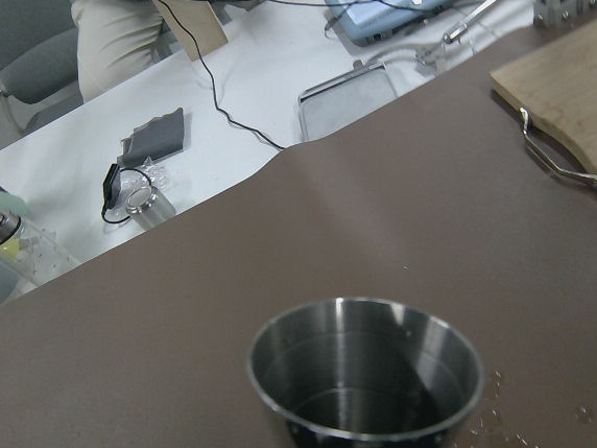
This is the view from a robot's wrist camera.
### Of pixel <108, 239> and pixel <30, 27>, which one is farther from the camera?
pixel <30, 27>

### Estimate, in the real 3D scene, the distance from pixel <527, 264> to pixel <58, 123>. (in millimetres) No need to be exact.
1080

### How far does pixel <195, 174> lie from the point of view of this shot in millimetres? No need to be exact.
794

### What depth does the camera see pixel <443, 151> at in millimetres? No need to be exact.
474

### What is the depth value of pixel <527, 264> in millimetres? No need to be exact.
368

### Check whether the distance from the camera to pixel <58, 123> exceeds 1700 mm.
Nope.

